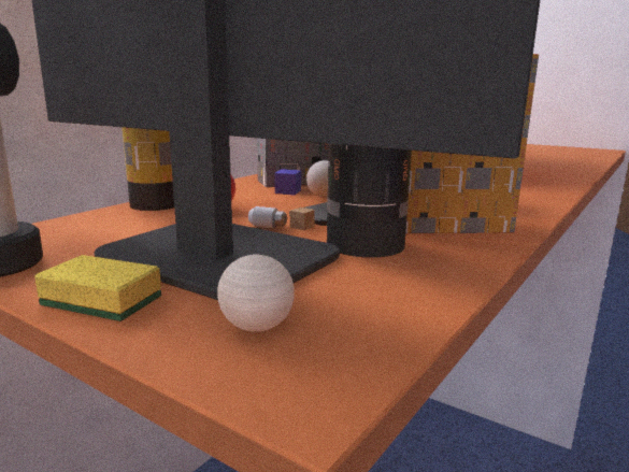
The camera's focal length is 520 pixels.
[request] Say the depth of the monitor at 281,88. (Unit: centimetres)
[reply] 44.5 cm
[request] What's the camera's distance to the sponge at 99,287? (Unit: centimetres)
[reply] 39.0 cm
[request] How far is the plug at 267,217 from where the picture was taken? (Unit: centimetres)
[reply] 63.7 cm
